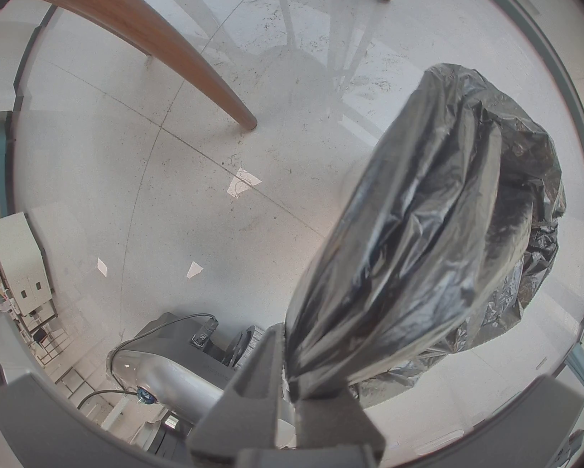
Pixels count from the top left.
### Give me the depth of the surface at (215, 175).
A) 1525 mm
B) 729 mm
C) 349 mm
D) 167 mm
C)

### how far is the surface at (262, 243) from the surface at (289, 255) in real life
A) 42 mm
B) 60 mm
B)

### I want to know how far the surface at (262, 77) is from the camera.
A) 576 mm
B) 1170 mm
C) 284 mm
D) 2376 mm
C)

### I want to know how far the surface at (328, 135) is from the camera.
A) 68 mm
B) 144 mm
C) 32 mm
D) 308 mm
D)

